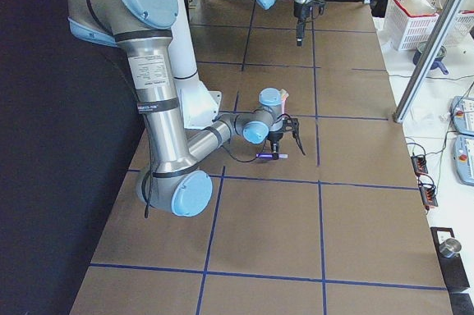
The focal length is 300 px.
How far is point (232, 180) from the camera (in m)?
1.247
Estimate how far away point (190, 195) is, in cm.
71.5
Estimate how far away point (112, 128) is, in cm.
131.2
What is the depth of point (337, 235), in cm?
110.4
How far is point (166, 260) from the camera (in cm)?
104.8
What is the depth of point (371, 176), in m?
1.259
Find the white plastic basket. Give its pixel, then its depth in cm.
(467, 13), 180.7 cm
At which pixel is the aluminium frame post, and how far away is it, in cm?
(426, 22), 179.5 cm
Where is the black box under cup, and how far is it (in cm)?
(453, 270), 106.6 cm
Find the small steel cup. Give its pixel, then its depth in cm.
(449, 247), 108.5 cm
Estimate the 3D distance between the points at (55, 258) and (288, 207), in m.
0.819
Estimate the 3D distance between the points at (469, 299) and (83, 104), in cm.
150.1
